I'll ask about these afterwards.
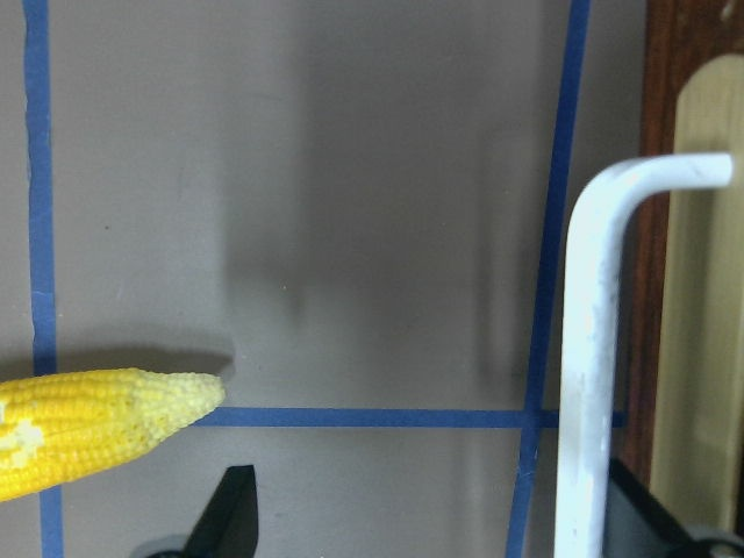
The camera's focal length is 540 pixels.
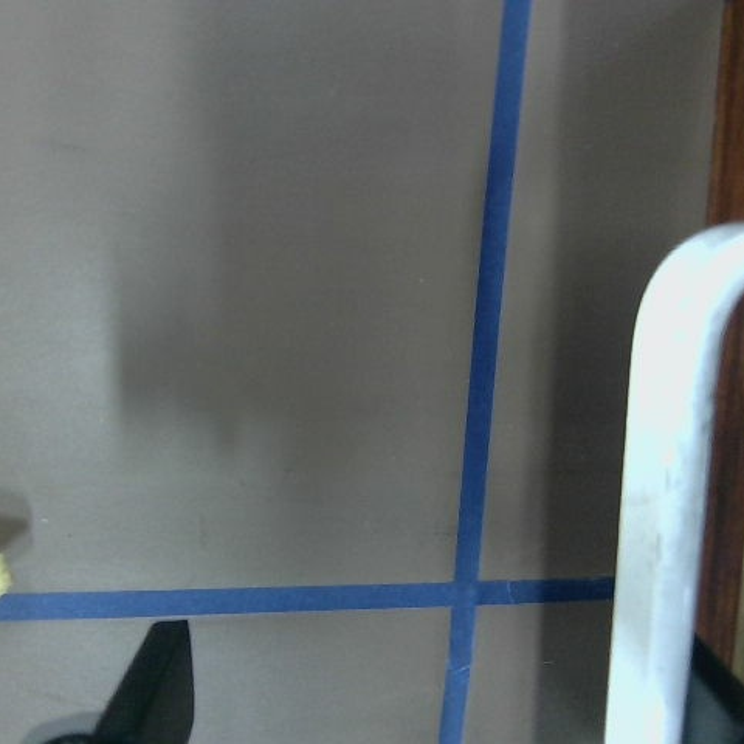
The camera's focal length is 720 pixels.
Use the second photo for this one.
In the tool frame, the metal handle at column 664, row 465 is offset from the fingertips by 5.7 cm to the right, 3.7 cm up and 0.2 cm forward.
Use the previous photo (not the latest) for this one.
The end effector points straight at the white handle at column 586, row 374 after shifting 4.8 cm to the right and 3.2 cm up.
